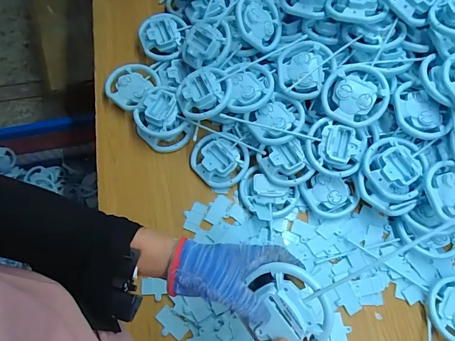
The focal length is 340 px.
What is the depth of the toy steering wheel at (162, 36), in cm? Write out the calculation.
Edge pixels: (137, 34), (185, 34)
True size ≈ 9.3 cm
Size in the image = 185 − 137 = 48 px
Depth = focal length × true size ÷ size in the image = 340 × 9.3 ÷ 48 = 65.9 cm
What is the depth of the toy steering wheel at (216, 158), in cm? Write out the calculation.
Edge pixels: (199, 139), (240, 180)
True size ≈ 10.2 cm
Size in the image = √((240 − 199)² + (180 − 139)²) = 58 px
Depth = focal length × true size ÷ size in the image = 340 × 10.2 ÷ 58 = 59.8 cm
